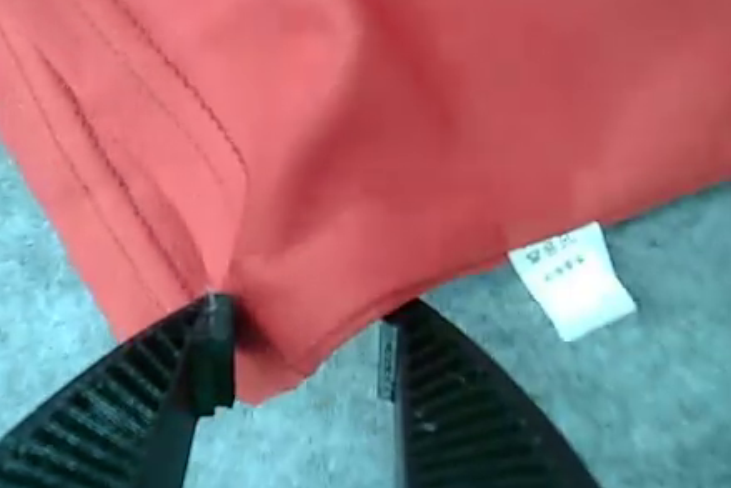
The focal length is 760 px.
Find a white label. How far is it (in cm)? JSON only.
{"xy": [571, 277], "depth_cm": 14.0}
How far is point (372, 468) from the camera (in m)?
0.158
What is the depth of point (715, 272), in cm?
14.0
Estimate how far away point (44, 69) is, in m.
0.148
